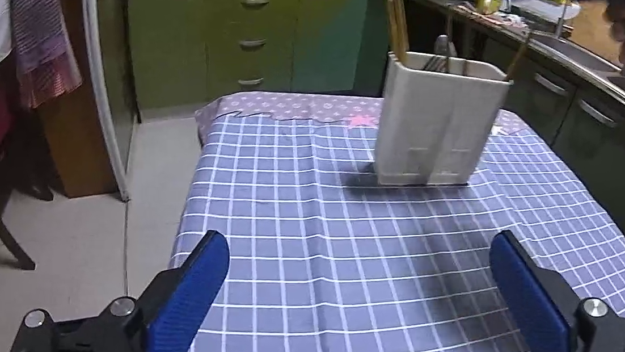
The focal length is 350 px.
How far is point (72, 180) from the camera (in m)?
1.080
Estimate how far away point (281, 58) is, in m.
1.820
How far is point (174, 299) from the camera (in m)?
0.078
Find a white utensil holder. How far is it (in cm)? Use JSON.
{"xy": [438, 120], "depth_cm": 39.3}
